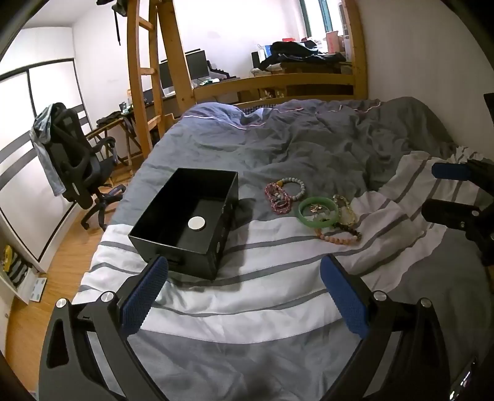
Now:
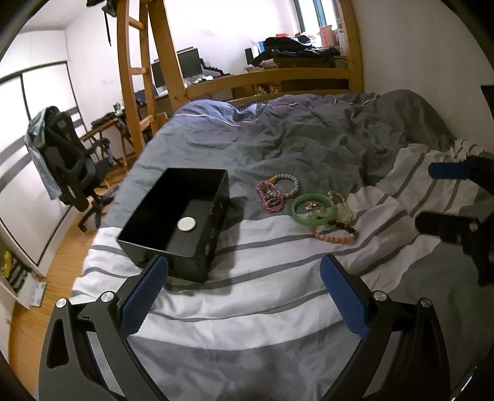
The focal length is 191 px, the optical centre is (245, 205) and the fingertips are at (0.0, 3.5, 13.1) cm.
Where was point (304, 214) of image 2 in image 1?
[309, 216]
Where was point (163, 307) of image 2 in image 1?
[173, 302]
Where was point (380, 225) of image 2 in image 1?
[382, 228]
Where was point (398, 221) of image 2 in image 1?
[399, 224]
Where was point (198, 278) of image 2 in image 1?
[208, 274]
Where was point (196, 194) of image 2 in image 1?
[206, 194]
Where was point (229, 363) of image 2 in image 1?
[238, 356]
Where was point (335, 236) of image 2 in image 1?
[339, 237]
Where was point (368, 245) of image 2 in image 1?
[370, 247]
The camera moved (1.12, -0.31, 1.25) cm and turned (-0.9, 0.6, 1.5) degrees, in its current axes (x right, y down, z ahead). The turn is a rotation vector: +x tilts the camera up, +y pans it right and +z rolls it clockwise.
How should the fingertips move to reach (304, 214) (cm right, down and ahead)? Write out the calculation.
Match in image 1: (309, 216)
Lens distortion: small
Without the rotation = (309, 216) rotated by (0.9, -0.6, -1.5) degrees = (307, 211)
Shift in x = 307 − 304 = 3 px, too small to triangulate
Estimated depth ≈ 30.5 cm
Right of the camera ≈ 9.7 cm
Down from the camera ≈ 1.4 cm
From the fingertips = (right, down, depth) − fingertips = (9.7, 1.4, 30.5) − (0.0, 3.5, 13.1) = (9.7, -2.1, 17.4) cm
Would closing now pinch that exact spot? no
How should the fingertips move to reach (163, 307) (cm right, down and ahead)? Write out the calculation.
Match in image 1: (173, 302)
Lens distortion: too large to triangulate
Estimated depth ≈ 20.1 cm
Right of the camera ≈ -10.4 cm
Down from the camera ≈ 12.9 cm
From the fingertips = (right, down, depth) − fingertips = (-10.4, 12.9, 20.1) − (0.0, 3.5, 13.1) = (-10.4, 9.4, 7.0) cm
Would closing now pinch that exact spot? no
